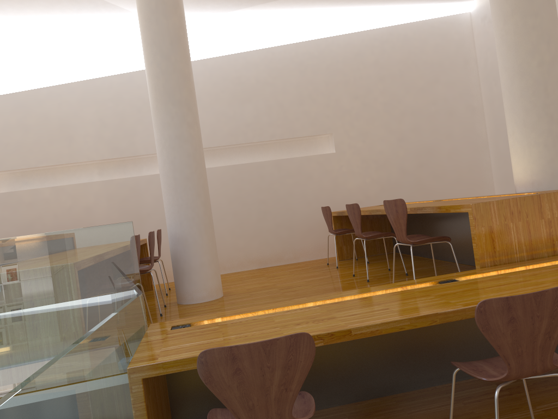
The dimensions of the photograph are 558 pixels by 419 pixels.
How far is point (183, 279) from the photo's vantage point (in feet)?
14.2

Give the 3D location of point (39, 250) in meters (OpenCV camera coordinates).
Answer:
(-1.20, 0.20, 2.42)

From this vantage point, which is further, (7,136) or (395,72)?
(395,72)

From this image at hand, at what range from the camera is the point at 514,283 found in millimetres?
2298

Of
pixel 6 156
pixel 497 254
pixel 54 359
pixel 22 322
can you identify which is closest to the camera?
pixel 54 359

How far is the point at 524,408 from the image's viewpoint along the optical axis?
232cm

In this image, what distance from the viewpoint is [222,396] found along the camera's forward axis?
1558mm

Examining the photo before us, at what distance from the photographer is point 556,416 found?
2200mm

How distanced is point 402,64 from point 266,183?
2512mm

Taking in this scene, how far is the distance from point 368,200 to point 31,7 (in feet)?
15.1

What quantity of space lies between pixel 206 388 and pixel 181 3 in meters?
3.47

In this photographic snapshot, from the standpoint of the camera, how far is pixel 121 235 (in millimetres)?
2508

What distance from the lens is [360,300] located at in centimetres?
239

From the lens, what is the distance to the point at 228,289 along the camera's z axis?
484cm

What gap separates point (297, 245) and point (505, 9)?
147 inches

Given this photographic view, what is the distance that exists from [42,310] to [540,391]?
2.55m

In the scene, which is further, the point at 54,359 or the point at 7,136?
the point at 7,136

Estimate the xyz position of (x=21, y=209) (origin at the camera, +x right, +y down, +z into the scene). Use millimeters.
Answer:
(-3128, 3, 5871)

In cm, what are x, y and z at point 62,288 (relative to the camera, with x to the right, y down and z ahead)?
(-109, 40, 244)

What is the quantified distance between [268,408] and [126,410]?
27.6 inches

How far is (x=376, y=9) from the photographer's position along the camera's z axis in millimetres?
6556

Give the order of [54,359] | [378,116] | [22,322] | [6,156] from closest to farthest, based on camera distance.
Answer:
[54,359], [22,322], [6,156], [378,116]

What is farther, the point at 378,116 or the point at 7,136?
the point at 378,116
